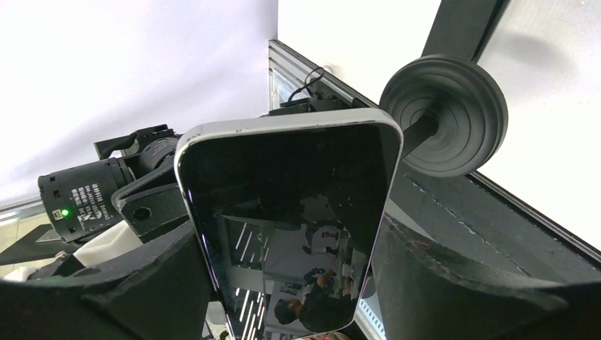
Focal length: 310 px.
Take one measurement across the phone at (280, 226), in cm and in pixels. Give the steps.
Actual span ≈ 6.7 cm
Edge pixels: (197, 233), (380, 218)
Apparent span = √((380 - 197)² + (233 - 218)²) = 184 px
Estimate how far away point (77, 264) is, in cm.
18.0
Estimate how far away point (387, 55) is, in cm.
45.2
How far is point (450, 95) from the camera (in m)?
0.257
